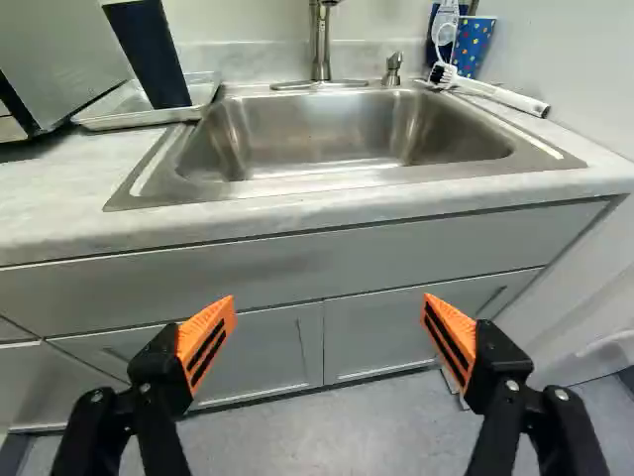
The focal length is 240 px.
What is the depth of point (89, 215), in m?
0.256
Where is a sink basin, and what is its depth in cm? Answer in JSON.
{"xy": [263, 143], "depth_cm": 65.0}
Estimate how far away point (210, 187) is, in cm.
29.0
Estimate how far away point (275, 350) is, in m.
0.596
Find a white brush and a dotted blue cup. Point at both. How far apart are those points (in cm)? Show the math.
White brush: pixel (443, 76), depth: about 56.6 cm
Dotted blue cup: pixel (474, 35), depth: about 53.9 cm
Gap across the image: about 10.5 cm
Depth gap = 56.6 - 53.9 = 2.7 cm
Distance = sqrt(gap across the image^2 + depth gap^2) = sqrt(10.5^2 + 2.7^2) = 10.8 cm
